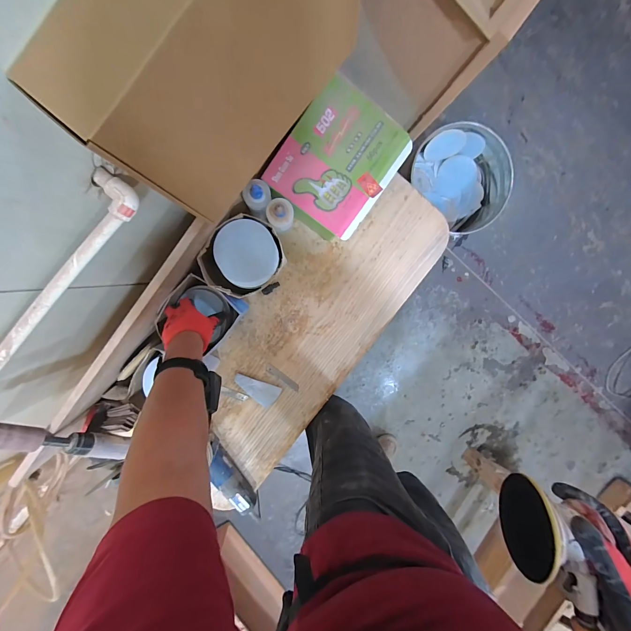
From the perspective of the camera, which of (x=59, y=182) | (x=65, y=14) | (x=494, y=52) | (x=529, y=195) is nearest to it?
(x=65, y=14)

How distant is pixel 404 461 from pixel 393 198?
1.151m

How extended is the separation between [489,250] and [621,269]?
606 mm

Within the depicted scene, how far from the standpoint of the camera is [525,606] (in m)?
0.908

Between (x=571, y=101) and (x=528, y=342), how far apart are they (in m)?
0.977

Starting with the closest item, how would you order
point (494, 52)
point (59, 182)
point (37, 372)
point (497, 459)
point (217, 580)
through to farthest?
point (217, 580)
point (59, 182)
point (494, 52)
point (37, 372)
point (497, 459)

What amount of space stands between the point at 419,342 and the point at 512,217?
637 mm

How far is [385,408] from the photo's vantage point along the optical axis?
4.282 ft

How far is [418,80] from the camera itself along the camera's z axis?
0.544 m

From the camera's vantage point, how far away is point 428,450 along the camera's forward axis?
134.7cm

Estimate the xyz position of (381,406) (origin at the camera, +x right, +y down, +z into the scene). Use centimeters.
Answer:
(28.8, 39.6, 130.0)

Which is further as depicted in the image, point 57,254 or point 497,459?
point 497,459

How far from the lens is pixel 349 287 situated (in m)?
0.741

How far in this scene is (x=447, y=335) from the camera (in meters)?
1.275

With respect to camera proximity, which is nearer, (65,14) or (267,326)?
(65,14)

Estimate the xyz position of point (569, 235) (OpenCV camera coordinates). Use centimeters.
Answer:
(107.1, -33.9, 125.6)

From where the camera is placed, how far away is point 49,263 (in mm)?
446

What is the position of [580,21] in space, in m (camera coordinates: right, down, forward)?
(1.020, -1.133, 1.147)

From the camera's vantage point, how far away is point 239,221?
0.573 meters

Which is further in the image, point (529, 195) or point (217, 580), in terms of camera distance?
point (529, 195)

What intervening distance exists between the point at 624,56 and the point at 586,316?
1.025 m

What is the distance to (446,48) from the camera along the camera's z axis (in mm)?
462

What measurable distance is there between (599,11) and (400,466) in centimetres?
194.2
